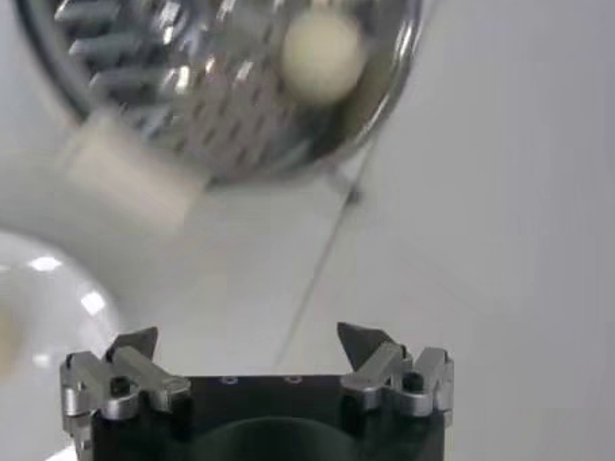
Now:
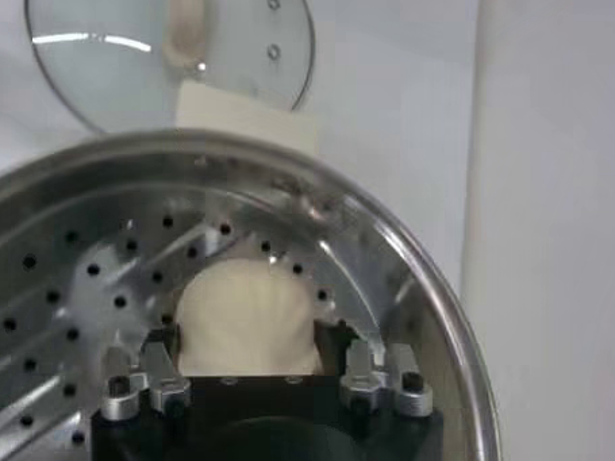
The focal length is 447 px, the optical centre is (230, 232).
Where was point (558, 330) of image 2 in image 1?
[443, 156]
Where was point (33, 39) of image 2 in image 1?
out of view
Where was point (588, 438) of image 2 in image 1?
[434, 234]
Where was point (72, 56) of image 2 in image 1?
out of view
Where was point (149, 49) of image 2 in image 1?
out of view
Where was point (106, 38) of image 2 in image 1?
out of view
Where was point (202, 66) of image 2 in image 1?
out of view
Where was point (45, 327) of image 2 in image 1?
out of view
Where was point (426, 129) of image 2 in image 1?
out of view
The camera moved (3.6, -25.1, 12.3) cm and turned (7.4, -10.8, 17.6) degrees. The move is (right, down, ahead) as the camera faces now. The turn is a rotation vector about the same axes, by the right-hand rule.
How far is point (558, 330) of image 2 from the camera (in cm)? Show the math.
Match in image 1: (443, 156)
Lens distortion: small
With the camera's turn undone = (443, 156) rotated by (-7.4, 10.8, -17.6) degrees = (521, 129)
Shift in y = 129 − 330 = -201 px
Pixels from centre = 129 − 232 = -103 px
Depth = (focal length × move down − pixels from centre × move ahead) ÷ shift = (447 × (-25.1) − (-103) × 12.3) ÷ (-201) = (-11219.7 − (-1266.9)) ÷ (-201) = -9952.8 ÷ (-201) = 49.5 cm
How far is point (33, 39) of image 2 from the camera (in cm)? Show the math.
Match in image 1: out of view, so can't triangulate
Depth ≈ 40.6 cm
